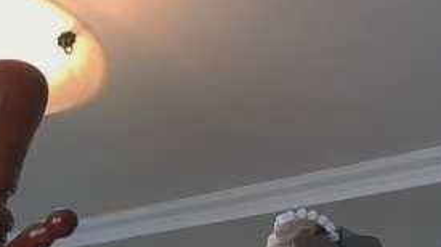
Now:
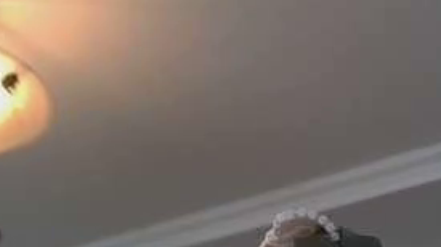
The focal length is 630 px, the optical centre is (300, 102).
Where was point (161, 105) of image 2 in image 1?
[212, 74]
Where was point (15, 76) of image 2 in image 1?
[72, 34]
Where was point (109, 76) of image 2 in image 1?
[162, 40]
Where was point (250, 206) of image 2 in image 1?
[293, 184]
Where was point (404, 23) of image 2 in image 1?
out of view
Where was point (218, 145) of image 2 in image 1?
[267, 119]
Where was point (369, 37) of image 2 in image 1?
out of view
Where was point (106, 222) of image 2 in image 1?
[143, 189]
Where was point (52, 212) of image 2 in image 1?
[89, 176]
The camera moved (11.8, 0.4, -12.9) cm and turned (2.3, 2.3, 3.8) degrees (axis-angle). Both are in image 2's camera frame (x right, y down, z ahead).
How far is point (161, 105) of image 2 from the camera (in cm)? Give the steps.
Match in image 1: (212, 74)
Lens distortion: small
Corrected for the turn = (212, 74) rotated by (-2.3, -2.3, -3.8) degrees = (185, 106)
Shift in x = 185 − 161 = 24 px
Pixels from centre = 185 − 300 = -115 px
Depth = (focal length × move right − pixels from centre × move ahead) ÷ shift = (630 × 11.8 − (-115) × (-12.9)) ÷ 24 = (7434 − 1483.5) ÷ 24 = 5950.5 ÷ 24 = 247.9 cm
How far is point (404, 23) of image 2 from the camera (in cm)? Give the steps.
Match in image 1: out of view, so can't triangulate
Depth ≈ 212.3 cm
